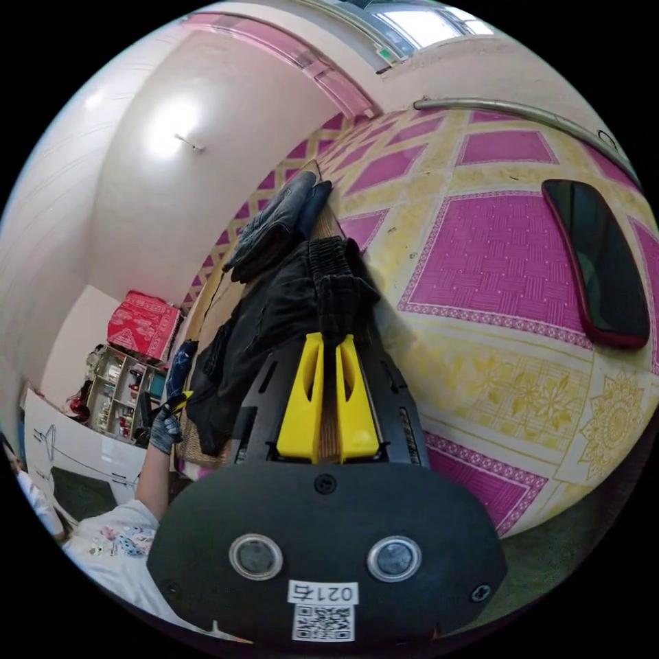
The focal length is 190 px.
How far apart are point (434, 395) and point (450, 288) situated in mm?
101

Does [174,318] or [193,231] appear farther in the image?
[174,318]

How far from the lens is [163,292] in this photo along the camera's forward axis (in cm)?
221.6

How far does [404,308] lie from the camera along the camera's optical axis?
19.0 cm

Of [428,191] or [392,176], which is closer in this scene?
[428,191]

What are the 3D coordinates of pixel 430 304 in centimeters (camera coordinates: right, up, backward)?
(9.4, 3.0, -17.2)

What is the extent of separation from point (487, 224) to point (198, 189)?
234.0 centimetres

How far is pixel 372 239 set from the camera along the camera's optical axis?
27.0 centimetres

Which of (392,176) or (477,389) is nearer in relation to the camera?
(477,389)

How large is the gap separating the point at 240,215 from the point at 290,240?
6.109 ft

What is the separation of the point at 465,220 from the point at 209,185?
2.237 m

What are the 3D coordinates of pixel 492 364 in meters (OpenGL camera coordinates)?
(0.120, -0.022, -0.116)

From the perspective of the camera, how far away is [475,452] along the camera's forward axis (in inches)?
3.94

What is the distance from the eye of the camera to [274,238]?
0.386 meters

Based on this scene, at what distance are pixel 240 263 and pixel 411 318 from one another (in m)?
0.504

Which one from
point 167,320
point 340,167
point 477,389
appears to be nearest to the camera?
point 477,389

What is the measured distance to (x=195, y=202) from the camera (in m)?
1.429

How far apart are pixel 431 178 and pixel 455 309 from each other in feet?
0.844

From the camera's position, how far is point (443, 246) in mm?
184

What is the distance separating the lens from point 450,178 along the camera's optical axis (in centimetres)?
20.7

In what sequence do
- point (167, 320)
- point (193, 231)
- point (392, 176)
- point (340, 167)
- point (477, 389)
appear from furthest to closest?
point (167, 320), point (193, 231), point (340, 167), point (392, 176), point (477, 389)

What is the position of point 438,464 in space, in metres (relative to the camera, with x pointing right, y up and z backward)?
(0.079, -0.095, -0.114)

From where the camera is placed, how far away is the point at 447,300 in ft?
0.529
